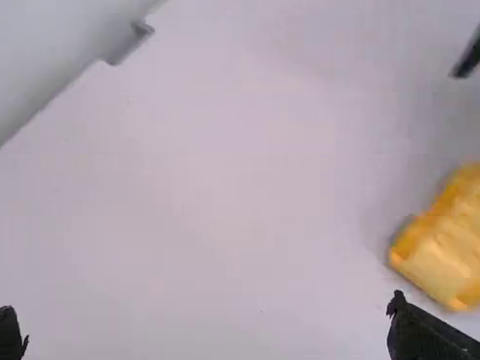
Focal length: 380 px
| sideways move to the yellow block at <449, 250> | right by 0.145 m |
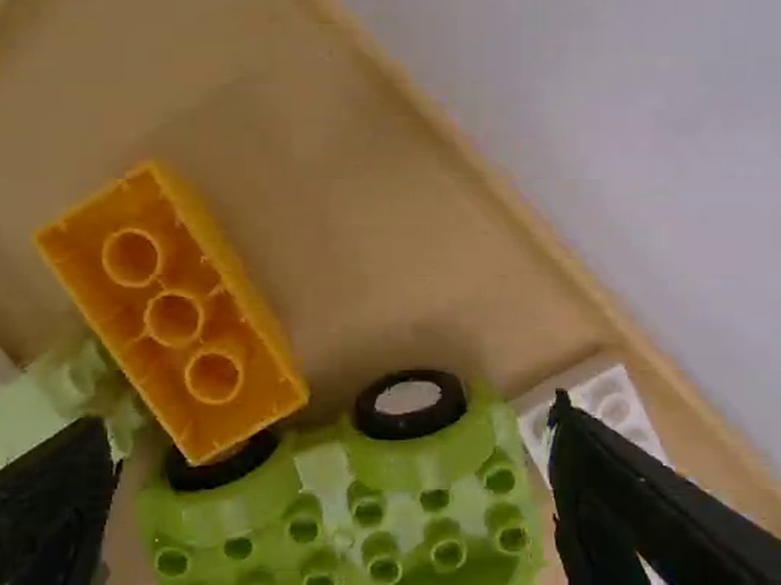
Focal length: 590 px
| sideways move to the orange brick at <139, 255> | left by 0.043 m |
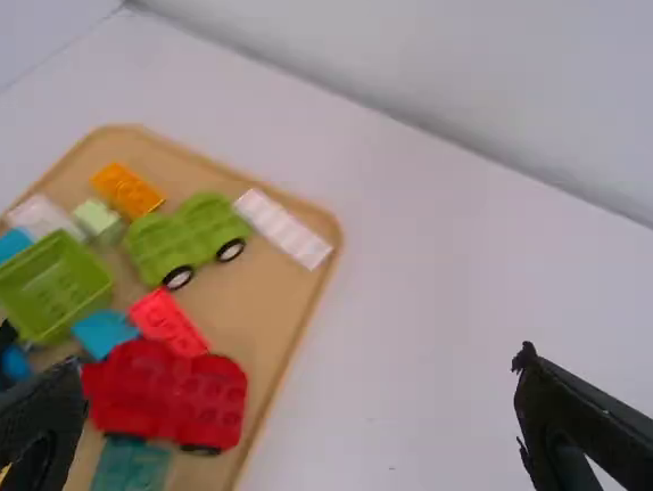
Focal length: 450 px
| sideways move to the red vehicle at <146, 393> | left by 0.098 m |
